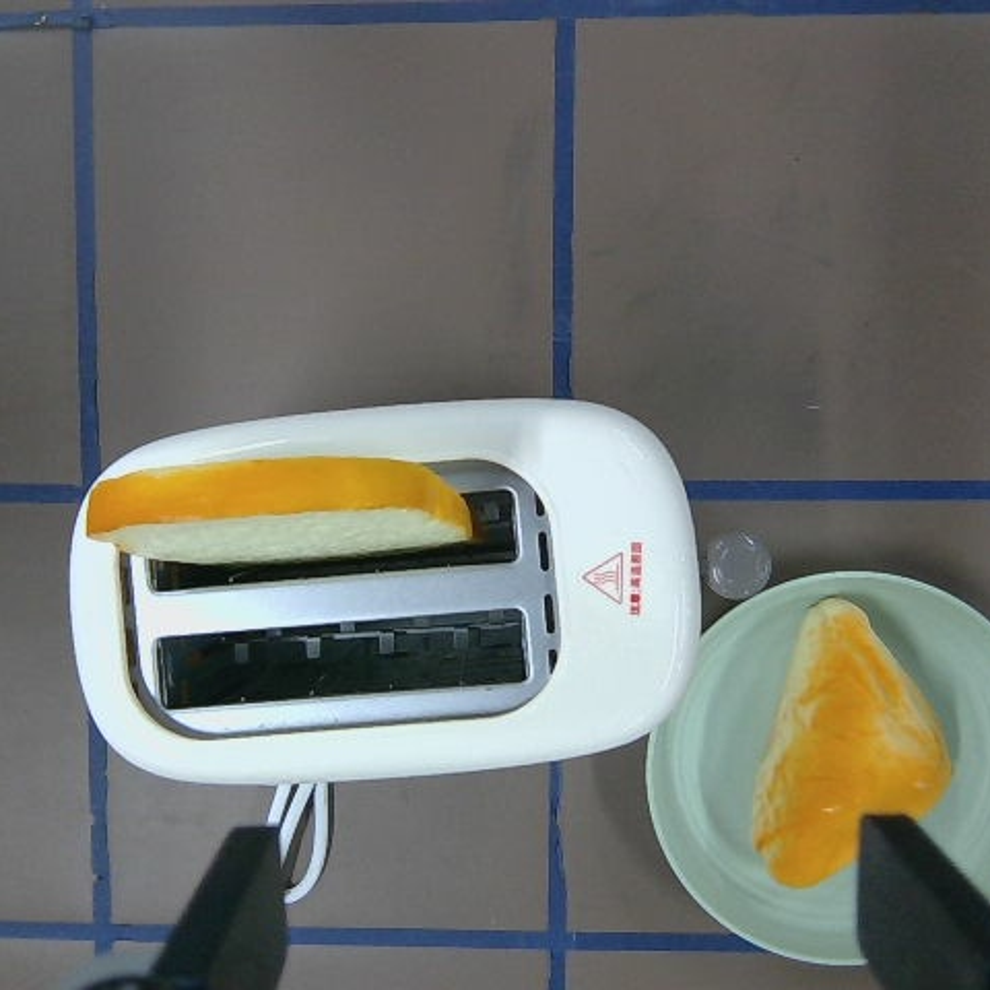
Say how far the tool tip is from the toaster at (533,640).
17.4 cm.

